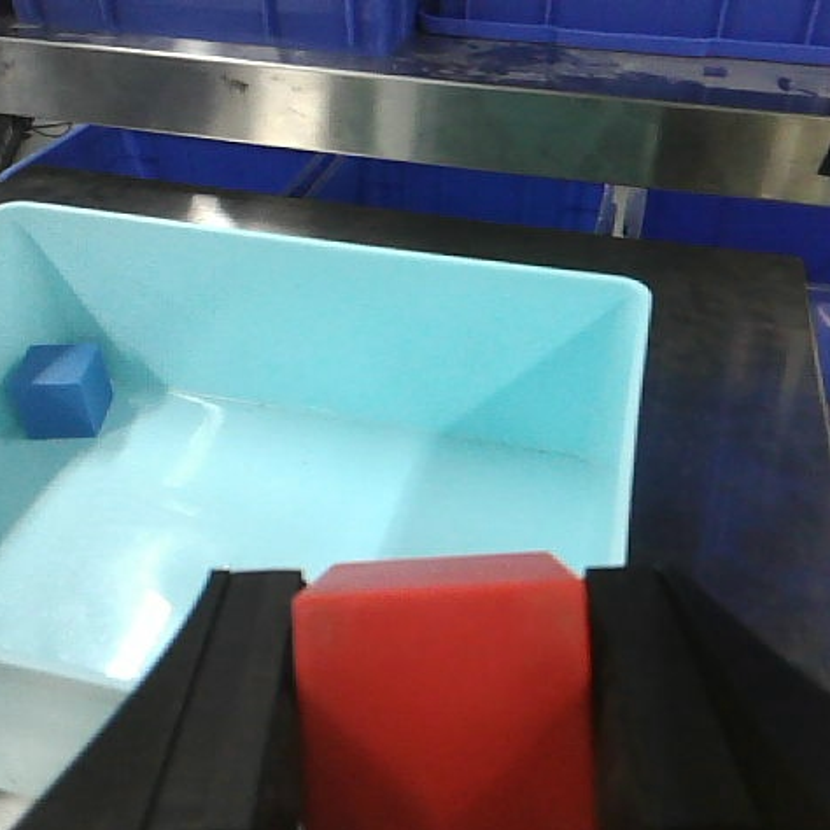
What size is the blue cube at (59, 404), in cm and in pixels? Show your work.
True span ≈ 4.6 cm
Edges: (56, 346), (61, 438)
Apparent span = √((61 - 56)² + (438 - 346)²) = 92 px
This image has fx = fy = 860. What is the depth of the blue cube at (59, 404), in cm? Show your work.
Depth = focal length · true span / apparent span = 860 · 4.6 / 92 = 43.0 cm
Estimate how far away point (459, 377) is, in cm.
42.2
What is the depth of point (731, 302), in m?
0.557
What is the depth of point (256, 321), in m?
0.432
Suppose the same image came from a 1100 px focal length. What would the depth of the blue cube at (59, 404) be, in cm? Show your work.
Depth = focal length · true span / apparent span = 1100 · 4.6 / 92 = 55.0 cm
